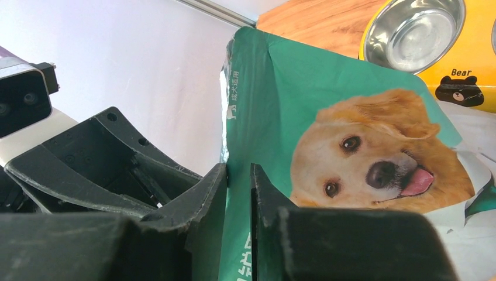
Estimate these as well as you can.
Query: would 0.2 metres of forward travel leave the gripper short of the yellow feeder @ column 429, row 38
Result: Yes
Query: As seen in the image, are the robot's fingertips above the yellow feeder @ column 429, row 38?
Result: No
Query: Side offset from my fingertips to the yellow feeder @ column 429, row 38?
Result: Right: 0.287 metres
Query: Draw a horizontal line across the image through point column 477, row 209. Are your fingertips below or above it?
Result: Above
